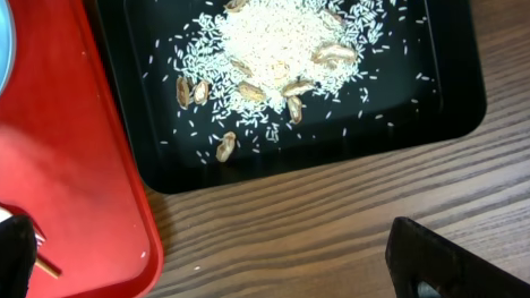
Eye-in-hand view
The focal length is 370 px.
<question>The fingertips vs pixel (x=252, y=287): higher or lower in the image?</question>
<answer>In the image, the fingertips appear higher than pixel (x=252, y=287).</answer>
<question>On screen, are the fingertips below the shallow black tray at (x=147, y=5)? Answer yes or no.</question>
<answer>Yes.</answer>
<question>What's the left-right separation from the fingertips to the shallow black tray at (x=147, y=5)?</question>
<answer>From here, 56 millimetres to the left.</answer>
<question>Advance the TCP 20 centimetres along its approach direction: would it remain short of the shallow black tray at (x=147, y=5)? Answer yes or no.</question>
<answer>Yes.</answer>
